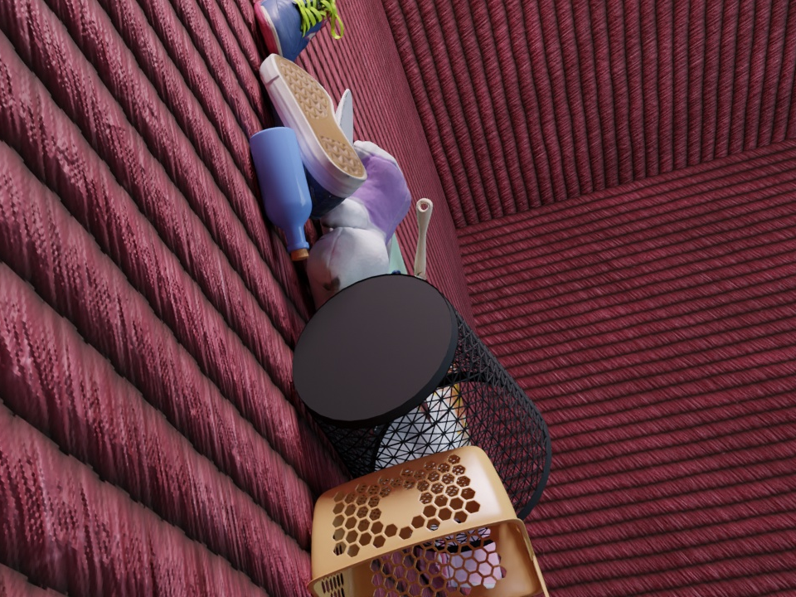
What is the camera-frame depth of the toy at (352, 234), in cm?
87.1
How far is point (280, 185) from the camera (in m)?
0.741
